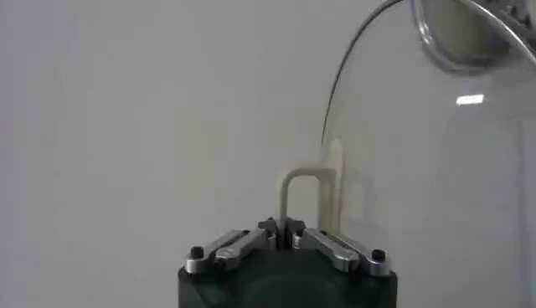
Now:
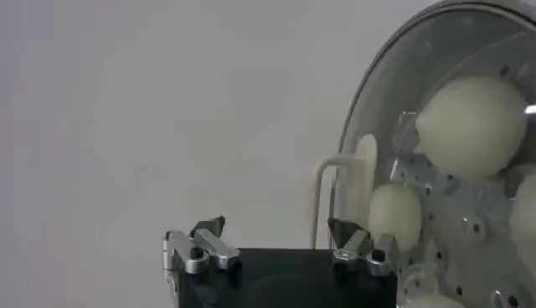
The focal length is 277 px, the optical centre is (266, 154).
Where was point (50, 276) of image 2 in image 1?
[165, 190]
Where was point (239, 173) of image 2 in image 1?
[313, 54]
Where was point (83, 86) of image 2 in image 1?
[160, 15]
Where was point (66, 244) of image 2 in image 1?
[172, 159]
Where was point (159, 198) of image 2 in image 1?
[242, 98]
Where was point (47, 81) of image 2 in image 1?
[133, 20]
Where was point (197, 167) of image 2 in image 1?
[271, 59]
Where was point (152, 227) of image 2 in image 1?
[241, 127]
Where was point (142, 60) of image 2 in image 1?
out of view
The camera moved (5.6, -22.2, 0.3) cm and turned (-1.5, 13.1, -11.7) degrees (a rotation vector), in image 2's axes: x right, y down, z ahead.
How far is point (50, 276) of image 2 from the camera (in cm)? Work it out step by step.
Match in image 1: (165, 190)
Lens distortion: small
With the camera's turn undone = (165, 190) rotated by (1.5, -13.1, 11.7) degrees = (81, 156)
Parallax in y = 156 − 276 = -120 px
Pixels from centre = 156 − 154 = 2 px
Depth = (focal length × move down − pixels from centre × move ahead) / parallax = (277 × (-22.2) − 2 × 0.3) / (-120) = (-6149.4 − 0.6) / (-120) = -6150 / (-120) = 51.2 cm
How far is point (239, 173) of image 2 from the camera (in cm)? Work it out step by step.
Match in image 1: (313, 54)
Lens distortion: small
With the camera's turn undone = (313, 54) rotated by (1.5, -13.1, 11.7) degrees = (270, 53)
Parallax in y = 53 − 173 = -120 px
Pixels from centre = 53 − 154 = -101 px
Depth = (focal length × move down − pixels from centre × move ahead) / parallax = (277 × (-22.2) − (-101) × 0.3) / (-120) = (-6149.4 − (-30.3)) / (-120) = -6119.1 / (-120) = 51.0 cm
